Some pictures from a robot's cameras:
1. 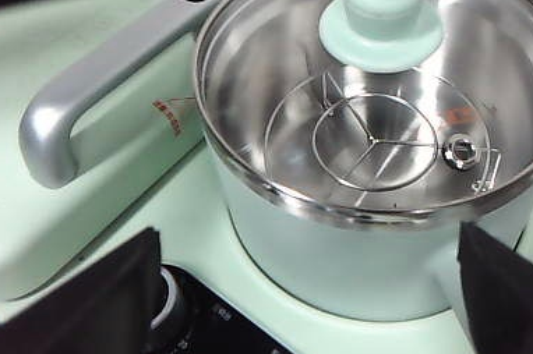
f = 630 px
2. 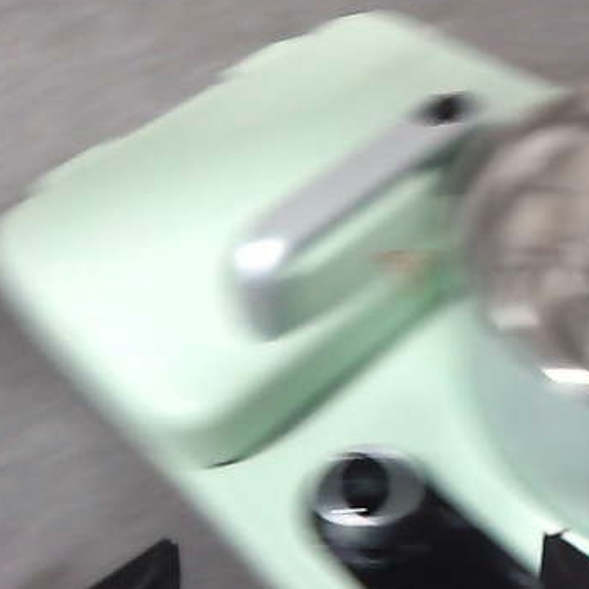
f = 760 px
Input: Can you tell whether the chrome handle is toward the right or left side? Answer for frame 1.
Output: left
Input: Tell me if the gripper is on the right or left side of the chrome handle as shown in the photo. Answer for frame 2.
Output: left
